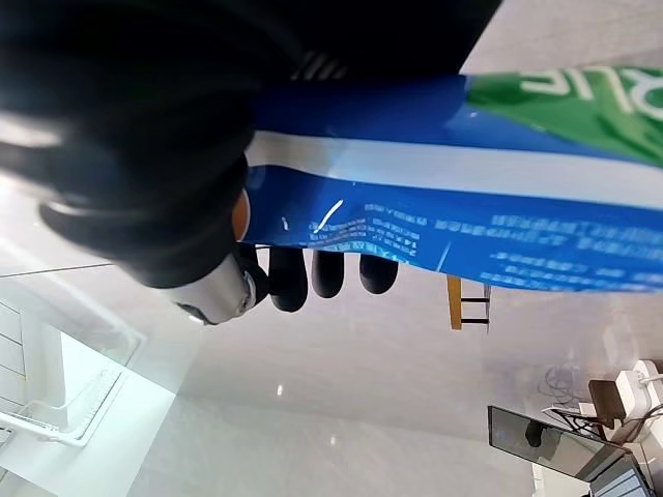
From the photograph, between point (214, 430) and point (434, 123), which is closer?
point (434, 123)

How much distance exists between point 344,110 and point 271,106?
18 mm

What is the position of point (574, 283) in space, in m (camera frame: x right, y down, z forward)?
(0.070, 0.005, 0.088)

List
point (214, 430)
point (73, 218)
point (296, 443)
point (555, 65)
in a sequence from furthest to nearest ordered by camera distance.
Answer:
1. point (214, 430)
2. point (296, 443)
3. point (555, 65)
4. point (73, 218)

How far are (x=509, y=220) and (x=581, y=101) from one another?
2.7 cm

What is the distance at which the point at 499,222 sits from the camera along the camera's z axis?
8.0cm

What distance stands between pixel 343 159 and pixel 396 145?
12 mm

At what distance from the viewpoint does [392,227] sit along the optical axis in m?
0.081

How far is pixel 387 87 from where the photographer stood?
0.077m

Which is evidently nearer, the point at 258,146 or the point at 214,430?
the point at 258,146

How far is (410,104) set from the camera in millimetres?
75

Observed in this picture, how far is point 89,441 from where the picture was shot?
1.679 metres

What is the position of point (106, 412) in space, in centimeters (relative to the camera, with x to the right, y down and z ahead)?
(-111.1, 78.6, 174.9)

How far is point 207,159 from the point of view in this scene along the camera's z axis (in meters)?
0.065

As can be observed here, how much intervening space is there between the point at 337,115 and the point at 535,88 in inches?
1.68

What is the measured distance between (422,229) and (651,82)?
55mm

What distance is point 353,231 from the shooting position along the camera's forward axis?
87 millimetres

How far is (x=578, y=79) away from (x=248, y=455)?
172.3cm

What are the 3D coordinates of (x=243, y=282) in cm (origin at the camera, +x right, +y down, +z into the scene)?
(-2.2, 0.5, 9.9)

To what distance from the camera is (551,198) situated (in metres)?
0.078

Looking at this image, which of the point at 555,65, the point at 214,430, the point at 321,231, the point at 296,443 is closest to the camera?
the point at 321,231

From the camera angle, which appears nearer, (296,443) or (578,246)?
(578,246)

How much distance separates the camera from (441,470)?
4.081 ft
